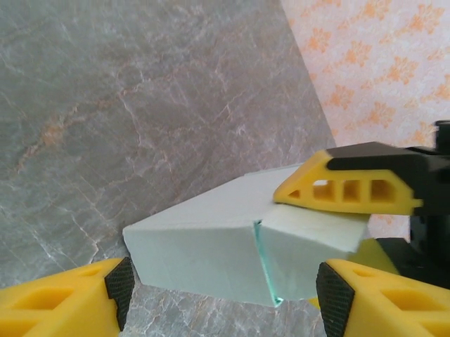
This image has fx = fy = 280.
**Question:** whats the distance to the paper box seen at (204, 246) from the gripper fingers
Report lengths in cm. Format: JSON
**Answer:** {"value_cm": 4.7}

